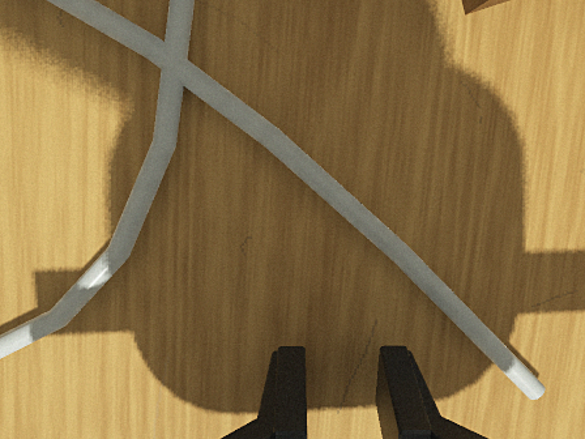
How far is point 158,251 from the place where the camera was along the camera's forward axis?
0.117 meters

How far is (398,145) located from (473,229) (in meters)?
0.026

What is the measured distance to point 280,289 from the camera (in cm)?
11.9

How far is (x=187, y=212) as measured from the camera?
0.115 metres

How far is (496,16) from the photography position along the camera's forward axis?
112 millimetres

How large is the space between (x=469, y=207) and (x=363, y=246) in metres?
0.025

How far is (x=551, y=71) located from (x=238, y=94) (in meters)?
0.068

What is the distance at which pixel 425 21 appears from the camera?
0.365 feet

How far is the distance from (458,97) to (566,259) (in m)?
0.045

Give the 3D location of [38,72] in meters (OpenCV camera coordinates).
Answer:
(-0.052, -0.030, 0.110)

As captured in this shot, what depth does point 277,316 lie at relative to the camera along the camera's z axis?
120 mm

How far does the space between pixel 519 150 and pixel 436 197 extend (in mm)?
21

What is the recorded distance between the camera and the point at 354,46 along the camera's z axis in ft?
0.366

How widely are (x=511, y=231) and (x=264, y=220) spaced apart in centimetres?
5.6

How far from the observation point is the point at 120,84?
11.1 centimetres

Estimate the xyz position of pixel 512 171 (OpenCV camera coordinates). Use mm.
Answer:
(49, -11, 117)

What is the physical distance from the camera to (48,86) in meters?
0.111

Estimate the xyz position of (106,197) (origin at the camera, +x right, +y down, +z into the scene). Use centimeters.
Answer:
(-4.0, -0.5, 11.4)
